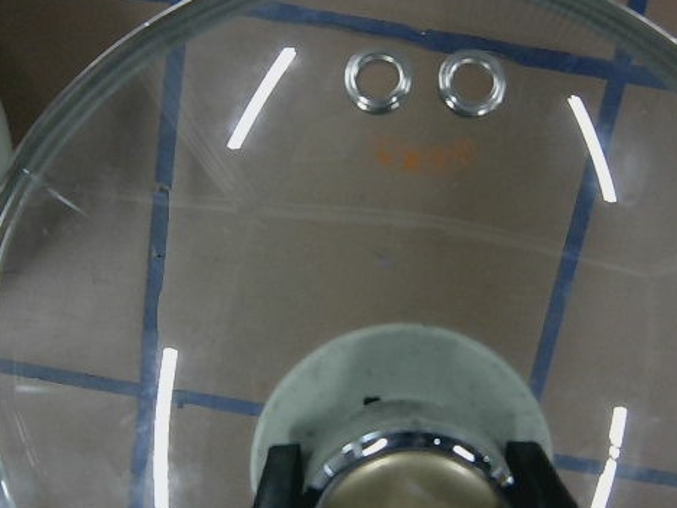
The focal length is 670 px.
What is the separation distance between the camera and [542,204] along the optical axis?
38.4cm

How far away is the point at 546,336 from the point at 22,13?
0.348 metres

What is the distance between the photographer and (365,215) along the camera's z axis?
1.247 feet

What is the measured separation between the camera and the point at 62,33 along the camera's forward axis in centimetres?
35.9

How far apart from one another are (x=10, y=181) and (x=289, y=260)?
21.2 centimetres

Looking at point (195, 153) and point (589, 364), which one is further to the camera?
point (589, 364)

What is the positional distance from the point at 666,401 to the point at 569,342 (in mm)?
63

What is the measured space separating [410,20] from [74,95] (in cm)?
19.8

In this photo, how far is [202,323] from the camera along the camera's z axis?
1.275 ft

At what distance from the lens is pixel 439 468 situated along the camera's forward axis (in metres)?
0.128

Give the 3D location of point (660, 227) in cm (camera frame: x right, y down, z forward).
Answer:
(17.7, -1.5, 36.4)

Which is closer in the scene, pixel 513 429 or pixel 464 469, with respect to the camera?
pixel 464 469

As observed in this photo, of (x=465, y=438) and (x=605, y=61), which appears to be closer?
(x=465, y=438)

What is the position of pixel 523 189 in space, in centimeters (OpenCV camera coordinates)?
(10.6, -3.7, 38.1)

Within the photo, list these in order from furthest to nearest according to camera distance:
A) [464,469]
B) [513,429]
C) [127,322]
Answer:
[127,322]
[513,429]
[464,469]

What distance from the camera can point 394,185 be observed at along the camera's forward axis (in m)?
0.377

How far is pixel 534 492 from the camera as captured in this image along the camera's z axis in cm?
13.3

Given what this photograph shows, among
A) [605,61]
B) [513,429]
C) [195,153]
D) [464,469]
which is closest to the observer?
[464,469]

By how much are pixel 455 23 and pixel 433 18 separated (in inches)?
0.44

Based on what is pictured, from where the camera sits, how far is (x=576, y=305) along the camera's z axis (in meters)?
0.401

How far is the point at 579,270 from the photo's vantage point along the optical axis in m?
0.396

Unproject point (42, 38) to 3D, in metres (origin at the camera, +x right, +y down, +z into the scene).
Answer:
(-0.158, -0.116, 0.360)

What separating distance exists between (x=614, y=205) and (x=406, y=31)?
152 mm
